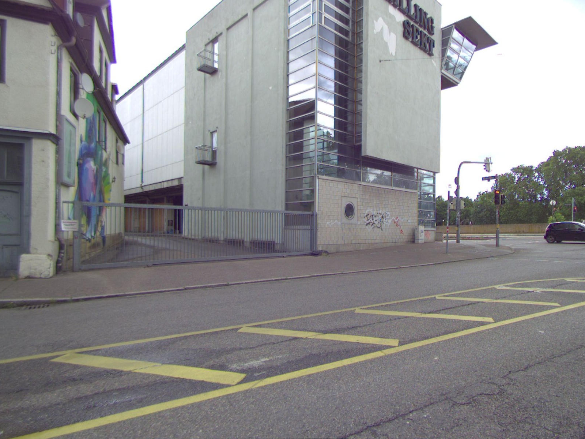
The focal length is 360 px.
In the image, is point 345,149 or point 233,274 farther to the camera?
point 345,149

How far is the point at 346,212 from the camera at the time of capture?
19305 millimetres

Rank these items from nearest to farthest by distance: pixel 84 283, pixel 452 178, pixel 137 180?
1. pixel 84 283
2. pixel 452 178
3. pixel 137 180

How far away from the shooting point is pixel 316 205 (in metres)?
17.6

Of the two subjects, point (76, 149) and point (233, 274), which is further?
point (76, 149)

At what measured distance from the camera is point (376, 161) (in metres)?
20.8

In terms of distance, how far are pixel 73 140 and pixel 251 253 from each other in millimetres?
7216

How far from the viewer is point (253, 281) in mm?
9683

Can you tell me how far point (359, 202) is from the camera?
780 inches

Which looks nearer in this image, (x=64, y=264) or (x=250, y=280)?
(x=250, y=280)

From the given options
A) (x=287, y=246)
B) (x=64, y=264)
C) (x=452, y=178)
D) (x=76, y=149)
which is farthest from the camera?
(x=452, y=178)

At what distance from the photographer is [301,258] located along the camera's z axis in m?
14.3

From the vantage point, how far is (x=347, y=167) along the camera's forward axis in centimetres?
1910

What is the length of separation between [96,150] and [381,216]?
1492 cm

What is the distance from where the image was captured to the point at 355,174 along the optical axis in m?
19.8

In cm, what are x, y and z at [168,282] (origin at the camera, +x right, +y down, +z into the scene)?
(-312, 154, 931)

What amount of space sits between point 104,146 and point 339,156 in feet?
39.4

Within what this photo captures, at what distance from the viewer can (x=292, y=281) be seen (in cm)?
926

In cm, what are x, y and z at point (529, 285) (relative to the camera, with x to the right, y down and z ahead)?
(531, 143, 770)

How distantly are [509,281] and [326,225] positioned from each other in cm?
1046

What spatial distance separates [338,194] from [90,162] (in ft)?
36.6

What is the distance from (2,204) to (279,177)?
11700 millimetres

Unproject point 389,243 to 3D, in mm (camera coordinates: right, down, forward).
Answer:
(5659, 1348, 20550)
